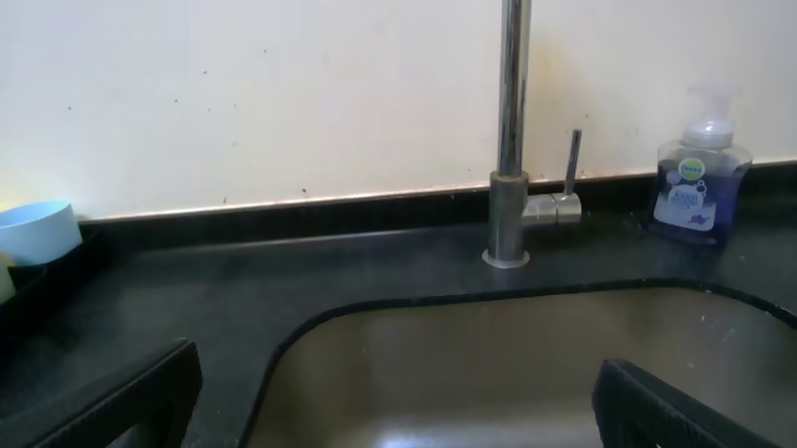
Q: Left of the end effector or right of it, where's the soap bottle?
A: right
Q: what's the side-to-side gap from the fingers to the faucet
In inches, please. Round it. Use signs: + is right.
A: 4
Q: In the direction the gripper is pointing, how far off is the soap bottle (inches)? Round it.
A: 12
